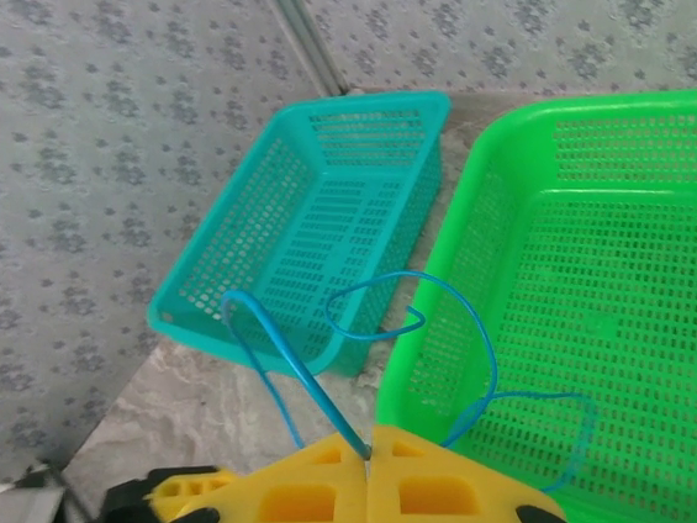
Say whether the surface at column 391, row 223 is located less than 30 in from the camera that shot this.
Yep.
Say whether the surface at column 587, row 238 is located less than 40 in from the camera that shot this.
Yep.
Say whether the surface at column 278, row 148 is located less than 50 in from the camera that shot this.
Yep.
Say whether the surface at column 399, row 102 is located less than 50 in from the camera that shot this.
Yep.
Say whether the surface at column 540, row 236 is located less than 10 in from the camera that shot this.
Nope.
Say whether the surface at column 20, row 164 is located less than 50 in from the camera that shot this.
Yep.
